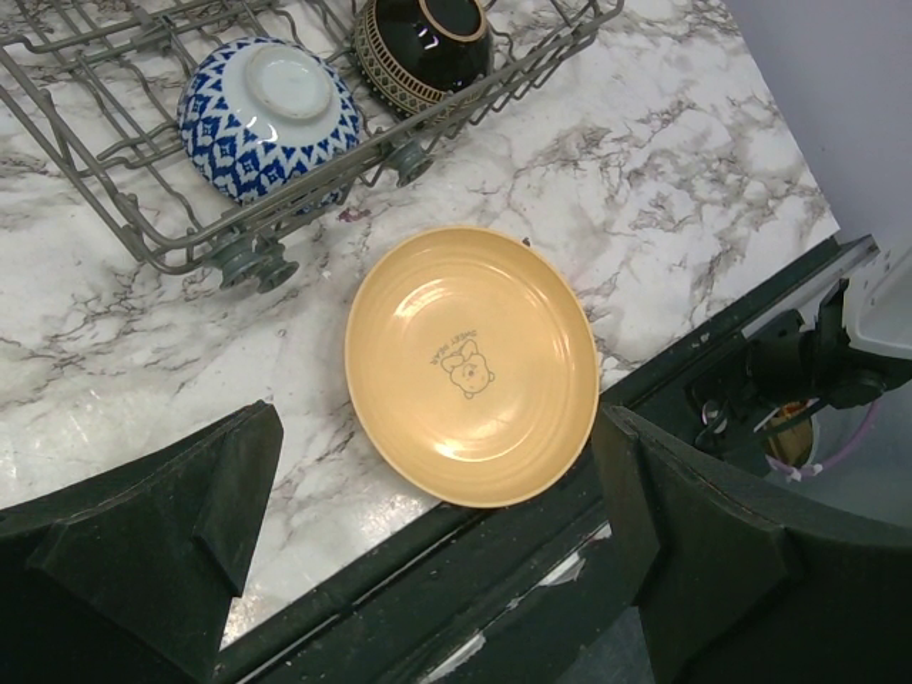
From the fingertips, the distance to the yellow plate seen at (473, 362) comes to 26.5 centimeters.
The lateral correction needed for the dark bowl seen at (422, 50) is to the left.
In the gripper's forward direction, the gap from the tips to the blue-and-white bowl seen at (267, 113) measures 23.0 centimeters.
To be level with the dark bowl seen at (422, 50), the gripper must still advance 32.5 centimeters.
